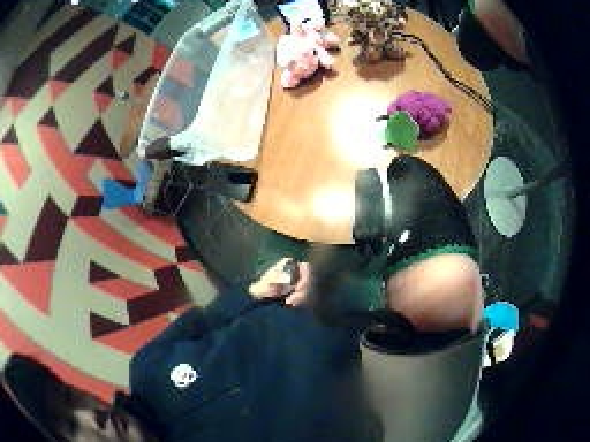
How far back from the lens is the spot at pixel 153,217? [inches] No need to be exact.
It's roughly 72in from the lens.
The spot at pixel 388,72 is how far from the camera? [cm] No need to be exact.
About 27cm from the camera.
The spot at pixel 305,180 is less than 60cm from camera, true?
yes
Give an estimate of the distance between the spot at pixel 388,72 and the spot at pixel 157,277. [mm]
The distance is about 1884mm.
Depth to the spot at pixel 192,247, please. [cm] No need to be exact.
About 192cm from the camera.
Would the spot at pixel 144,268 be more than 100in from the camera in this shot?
no
